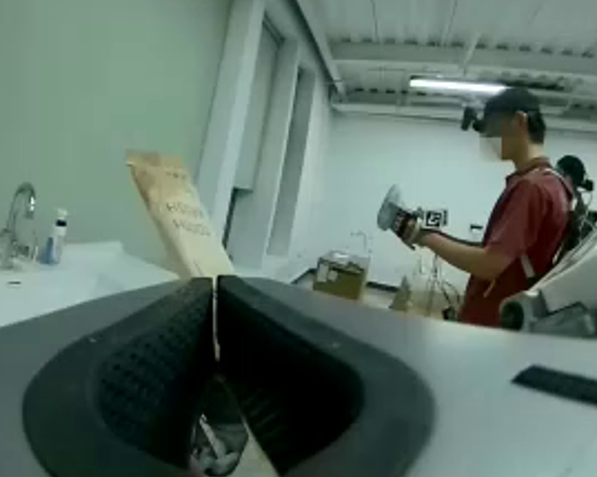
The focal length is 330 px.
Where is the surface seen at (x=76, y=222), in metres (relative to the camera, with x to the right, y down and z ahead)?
(-0.823, -0.015, 1.104)

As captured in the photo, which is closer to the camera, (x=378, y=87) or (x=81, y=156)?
(x=81, y=156)

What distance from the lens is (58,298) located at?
2.385 feet

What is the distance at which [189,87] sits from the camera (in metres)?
1.57

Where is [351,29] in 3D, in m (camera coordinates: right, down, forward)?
(0.609, -1.968, 2.874)

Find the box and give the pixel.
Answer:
(171, 214)

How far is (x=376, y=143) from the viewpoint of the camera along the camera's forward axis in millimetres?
4321

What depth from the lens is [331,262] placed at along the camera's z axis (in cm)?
336.2

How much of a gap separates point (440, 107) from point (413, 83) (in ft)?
3.45

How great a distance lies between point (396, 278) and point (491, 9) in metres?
3.20

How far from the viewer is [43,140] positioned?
861 mm

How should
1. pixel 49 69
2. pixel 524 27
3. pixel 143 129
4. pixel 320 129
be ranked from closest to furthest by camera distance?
1. pixel 49 69
2. pixel 143 129
3. pixel 524 27
4. pixel 320 129

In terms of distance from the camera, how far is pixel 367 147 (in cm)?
433.0

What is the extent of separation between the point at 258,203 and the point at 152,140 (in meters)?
1.41

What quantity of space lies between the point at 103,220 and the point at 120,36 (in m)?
0.78

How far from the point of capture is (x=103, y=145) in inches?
44.25

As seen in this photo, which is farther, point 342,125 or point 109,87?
point 342,125

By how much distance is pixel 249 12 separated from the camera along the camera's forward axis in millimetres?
1763
